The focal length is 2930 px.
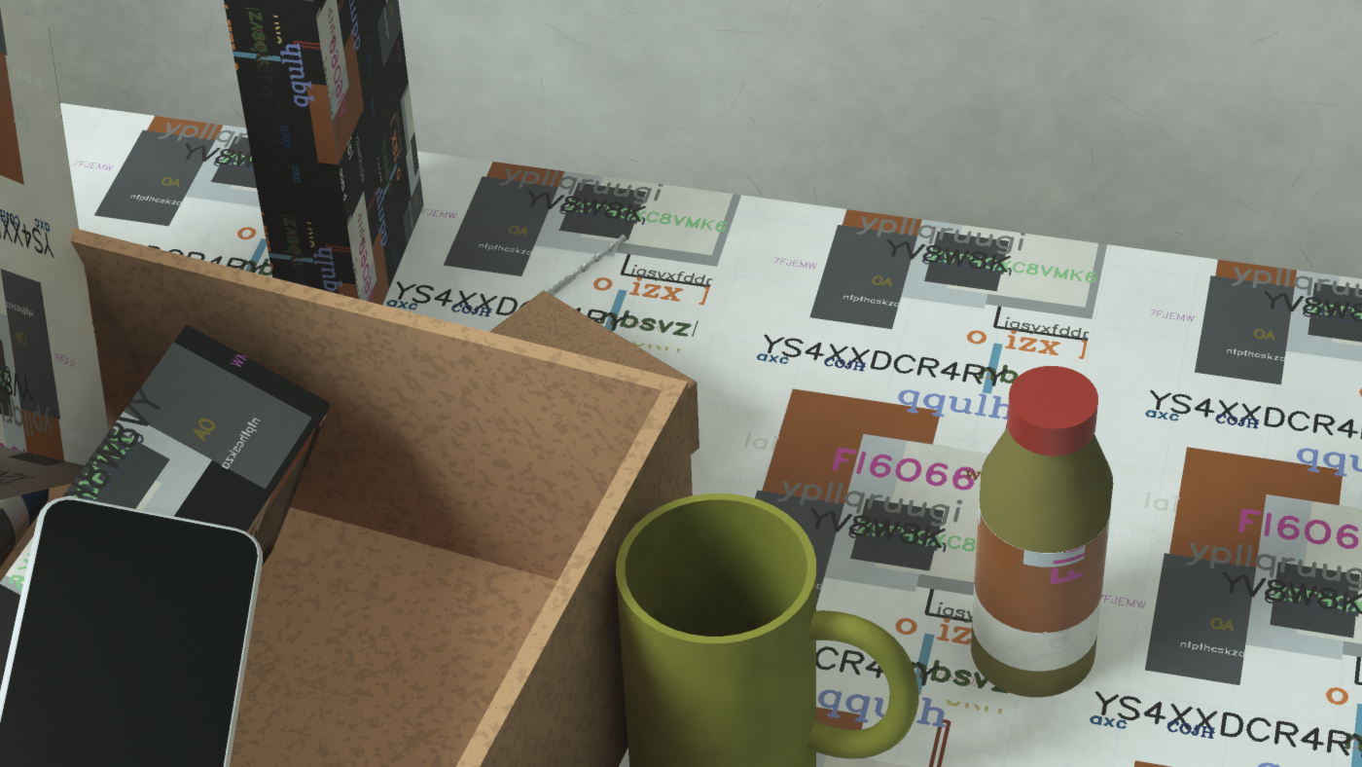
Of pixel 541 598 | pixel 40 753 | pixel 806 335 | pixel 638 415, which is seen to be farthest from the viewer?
pixel 806 335

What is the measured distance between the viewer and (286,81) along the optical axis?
3.639 feet

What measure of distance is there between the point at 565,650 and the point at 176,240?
380 mm

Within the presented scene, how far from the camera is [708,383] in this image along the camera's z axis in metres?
1.183

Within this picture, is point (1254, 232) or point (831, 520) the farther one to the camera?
point (1254, 232)

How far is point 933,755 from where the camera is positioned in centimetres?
104.6

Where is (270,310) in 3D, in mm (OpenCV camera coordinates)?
(-148, -27, 1060)

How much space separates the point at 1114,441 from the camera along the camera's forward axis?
115.3 centimetres

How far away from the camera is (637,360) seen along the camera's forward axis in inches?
44.84

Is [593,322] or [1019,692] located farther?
[593,322]

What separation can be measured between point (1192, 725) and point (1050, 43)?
1.758 ft

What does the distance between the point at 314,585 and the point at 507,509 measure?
82mm

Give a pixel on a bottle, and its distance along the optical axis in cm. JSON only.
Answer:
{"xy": [1042, 538], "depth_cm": 100.3}

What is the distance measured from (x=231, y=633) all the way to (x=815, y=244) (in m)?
0.371

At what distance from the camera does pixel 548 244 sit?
124.5cm

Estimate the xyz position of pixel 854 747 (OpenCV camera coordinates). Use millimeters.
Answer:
(60, 125, 1013)

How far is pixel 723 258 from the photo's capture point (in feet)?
4.053

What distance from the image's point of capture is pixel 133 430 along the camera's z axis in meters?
1.014
